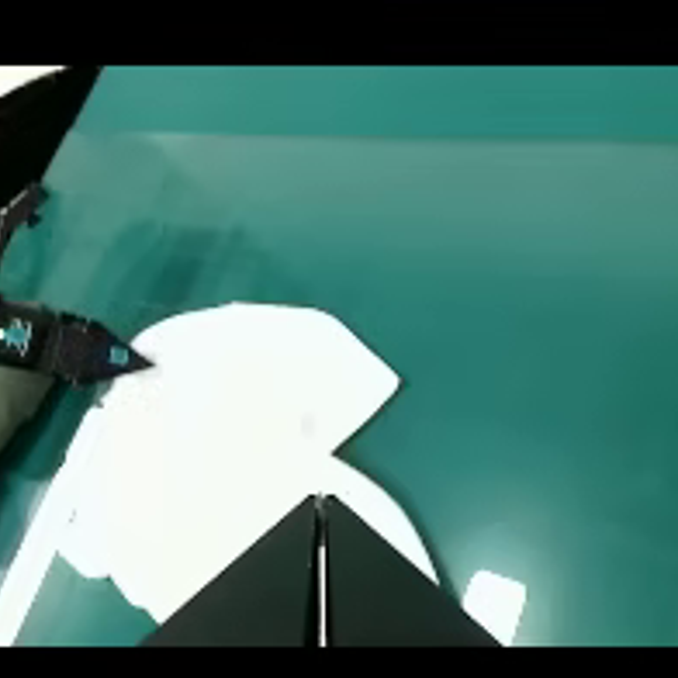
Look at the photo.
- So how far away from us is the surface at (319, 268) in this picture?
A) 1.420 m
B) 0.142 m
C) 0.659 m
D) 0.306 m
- C
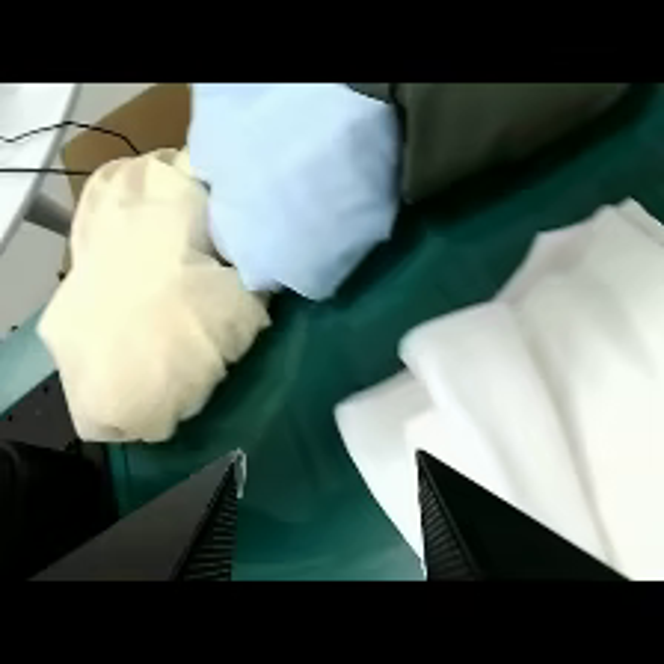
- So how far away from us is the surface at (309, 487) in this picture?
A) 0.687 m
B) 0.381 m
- B
